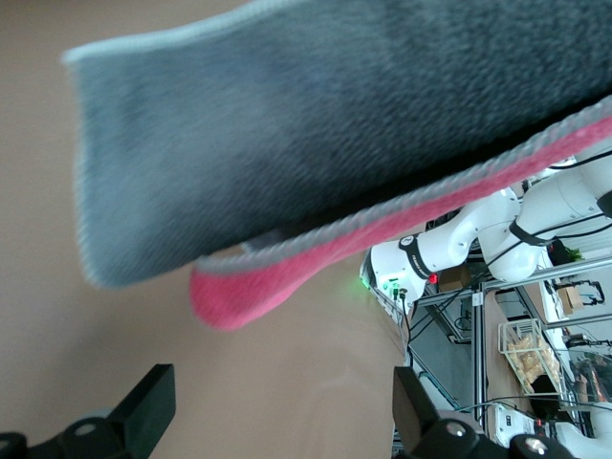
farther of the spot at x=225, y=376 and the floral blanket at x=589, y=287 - Not in the image
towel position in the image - x=287, y=143
